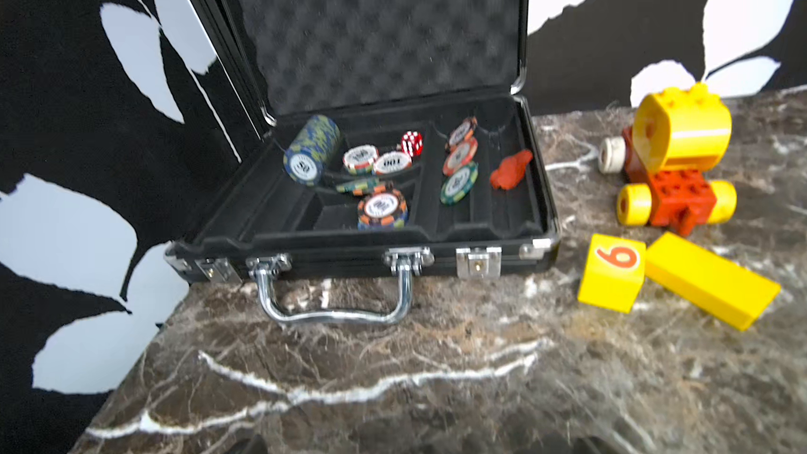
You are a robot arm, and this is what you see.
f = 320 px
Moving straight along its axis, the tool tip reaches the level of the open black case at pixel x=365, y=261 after 13.3 cm.
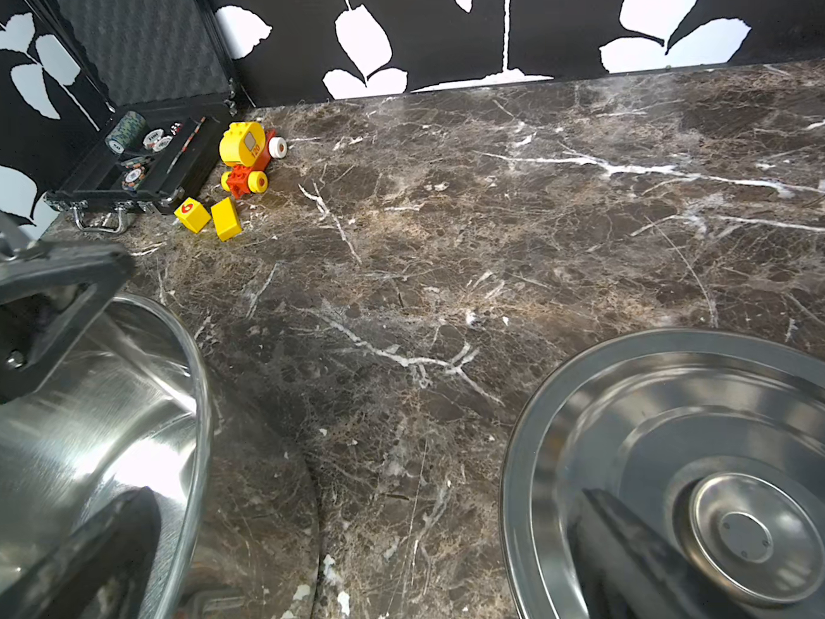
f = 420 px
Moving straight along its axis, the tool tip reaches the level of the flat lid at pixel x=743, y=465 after 11.7 cm.
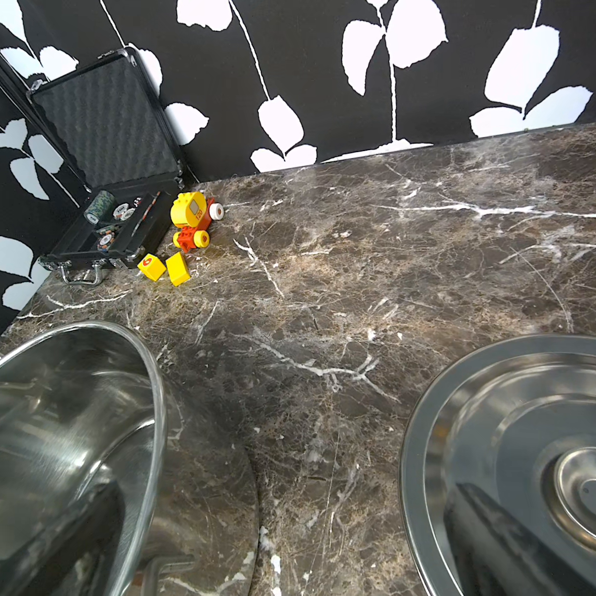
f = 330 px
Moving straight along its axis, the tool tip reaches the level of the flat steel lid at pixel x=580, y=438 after 12.2 cm.
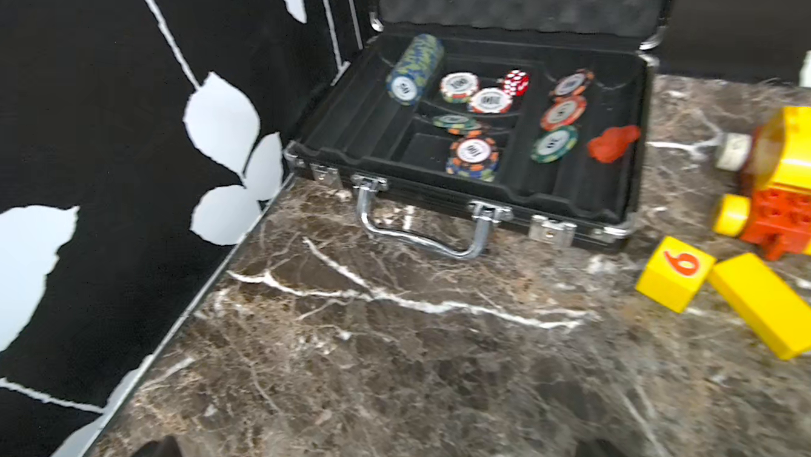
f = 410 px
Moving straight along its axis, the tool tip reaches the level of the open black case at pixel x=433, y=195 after 23.7 cm.
